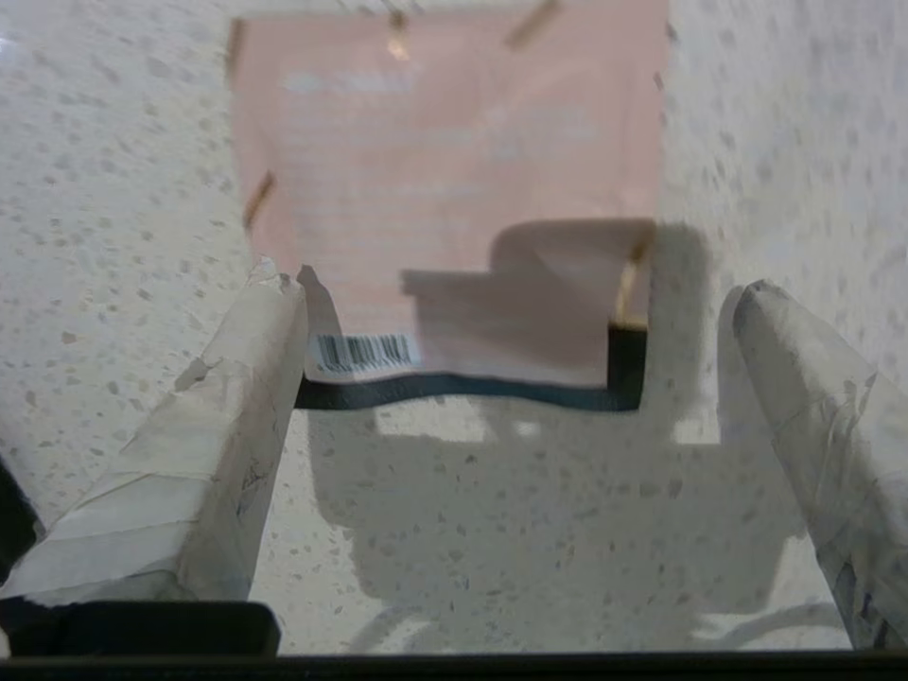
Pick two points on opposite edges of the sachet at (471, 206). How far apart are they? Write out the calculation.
Physical size ≈ 8.6 cm
Opposite edges: (245, 206), (656, 206)
Size in pixels = 656 - 245 = 411 px
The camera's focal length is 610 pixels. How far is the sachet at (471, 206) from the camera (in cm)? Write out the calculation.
Distance from the camera = focal length × physical size / size in pixels = 610 × 8.6 / 411 = 12.8 cm
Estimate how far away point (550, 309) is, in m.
0.129
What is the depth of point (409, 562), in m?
0.164
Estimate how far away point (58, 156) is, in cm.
13.2
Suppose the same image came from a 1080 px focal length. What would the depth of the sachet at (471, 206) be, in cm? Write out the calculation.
Distance from the camera = focal length × physical size / size in pixels = 1080 × 8.6 / 411 = 22.6 cm
